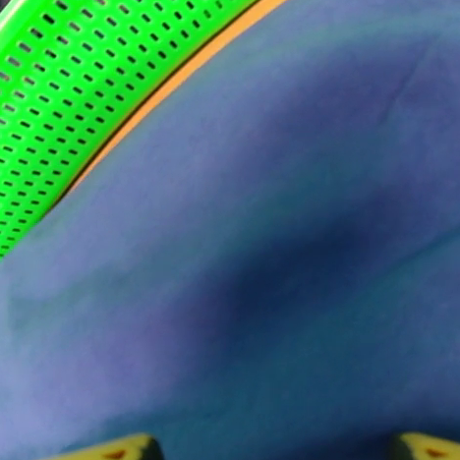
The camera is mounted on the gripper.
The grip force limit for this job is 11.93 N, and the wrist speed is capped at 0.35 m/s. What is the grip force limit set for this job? The grip force limit for this job is 11.93 N.
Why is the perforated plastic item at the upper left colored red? The perforated plastic item is not red; it is bright green.
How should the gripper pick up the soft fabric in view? It should pinch a raised fold of the fabric gently and lift it slowly.
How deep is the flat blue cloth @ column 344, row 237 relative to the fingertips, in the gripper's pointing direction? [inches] 2.1 inches
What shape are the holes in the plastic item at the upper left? Small, elongated slots
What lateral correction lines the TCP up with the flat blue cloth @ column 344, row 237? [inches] right by 0.7 inches
